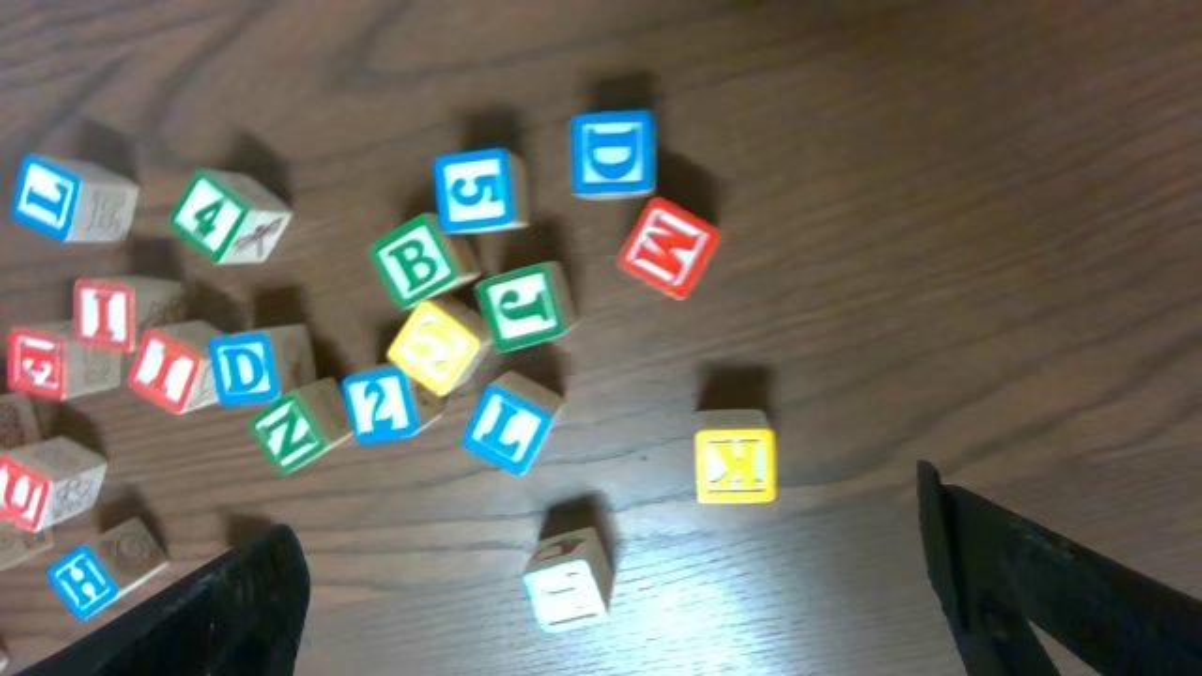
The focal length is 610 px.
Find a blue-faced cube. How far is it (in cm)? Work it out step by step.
Pixel: (611, 134)
Opposite edges: (611, 111), (616, 197)
Size in pixels = sqrt((616 - 611)^2 + (197 - 111)^2) = 86 px
Physical size: about 3.2 cm
Distance = focal length * physical size / size in pixels = 610 * 3.2 / 86 = 22.7 cm
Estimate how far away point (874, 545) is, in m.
0.268
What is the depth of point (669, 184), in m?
0.260
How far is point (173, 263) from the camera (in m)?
0.297
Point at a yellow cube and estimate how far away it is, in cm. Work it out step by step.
Pixel: (440, 346)
Opposite edges: (417, 380), (465, 308)
Size in pixels = sqrt((465 - 417)^2 + (380 - 308)^2) = 87 px
Physical size: about 3.6 cm
Distance = focal length * physical size / size in pixels = 610 * 3.6 / 87 = 25.2 cm
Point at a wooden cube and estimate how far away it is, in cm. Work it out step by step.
Pixel: (570, 573)
Opposite edges: (556, 538), (583, 626)
Size in pixels = sqrt((583 - 556)^2 + (626 - 538)^2) = 92 px
Physical size: about 3.8 cm
Distance = focal length * physical size / size in pixels = 610 * 3.8 / 92 = 25.2 cm
